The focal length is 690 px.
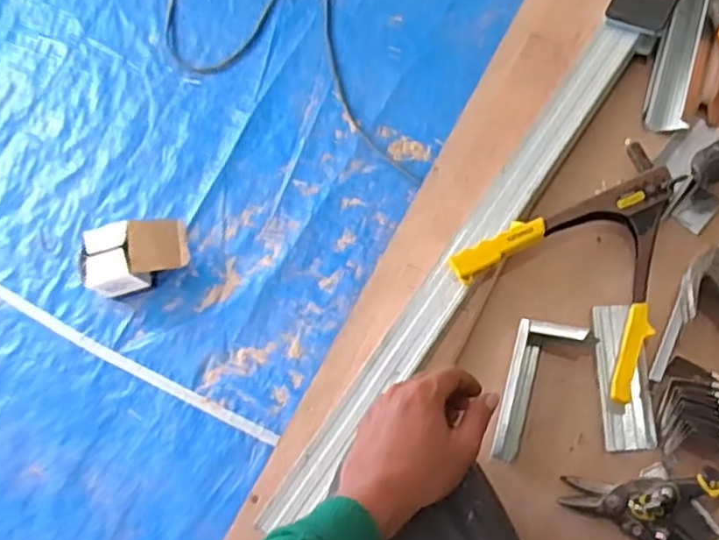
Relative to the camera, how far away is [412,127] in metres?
1.708

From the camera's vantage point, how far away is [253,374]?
1634 millimetres

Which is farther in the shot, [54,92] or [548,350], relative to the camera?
[54,92]

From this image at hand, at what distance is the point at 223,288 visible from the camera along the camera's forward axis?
171.9cm

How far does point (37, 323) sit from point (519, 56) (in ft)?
4.768

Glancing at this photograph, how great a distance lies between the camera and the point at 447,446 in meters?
0.520

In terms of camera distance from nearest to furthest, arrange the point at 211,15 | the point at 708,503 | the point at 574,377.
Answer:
the point at 708,503, the point at 574,377, the point at 211,15

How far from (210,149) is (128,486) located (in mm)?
806

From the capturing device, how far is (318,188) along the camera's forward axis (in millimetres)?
1728

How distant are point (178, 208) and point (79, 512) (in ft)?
2.329

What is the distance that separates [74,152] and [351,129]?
2.432 ft

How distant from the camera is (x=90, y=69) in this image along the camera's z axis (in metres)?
2.078

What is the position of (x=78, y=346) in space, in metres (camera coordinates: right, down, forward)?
(-0.627, 0.186, 1.841)

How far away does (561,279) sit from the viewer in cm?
72.6

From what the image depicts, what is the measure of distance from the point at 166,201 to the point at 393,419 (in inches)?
57.28

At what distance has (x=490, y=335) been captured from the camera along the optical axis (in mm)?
725

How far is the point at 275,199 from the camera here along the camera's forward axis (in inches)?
68.97

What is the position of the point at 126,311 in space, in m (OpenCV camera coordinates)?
(-0.508, 0.101, 1.784)

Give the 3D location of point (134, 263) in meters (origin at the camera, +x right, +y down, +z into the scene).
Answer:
(-0.463, -0.010, 1.688)

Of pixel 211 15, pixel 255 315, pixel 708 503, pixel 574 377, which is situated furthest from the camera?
pixel 211 15

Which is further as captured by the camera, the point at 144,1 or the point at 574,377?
the point at 144,1

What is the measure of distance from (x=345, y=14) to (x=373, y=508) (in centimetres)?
162.5

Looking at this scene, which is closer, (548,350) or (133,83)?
(548,350)
